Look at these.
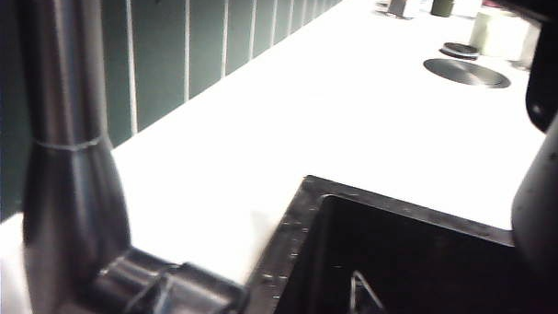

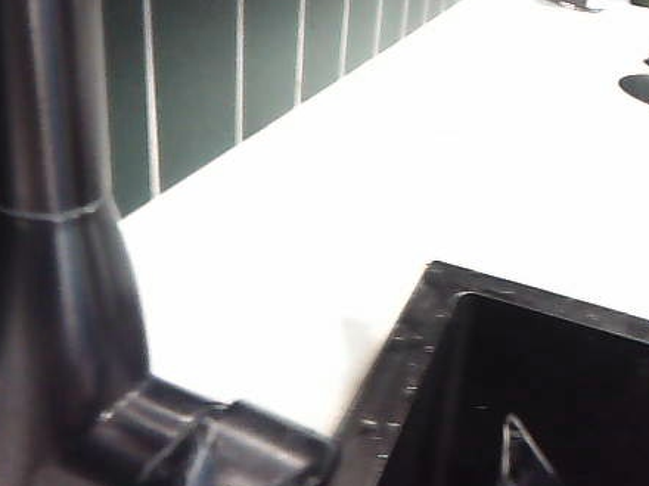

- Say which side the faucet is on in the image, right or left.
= left
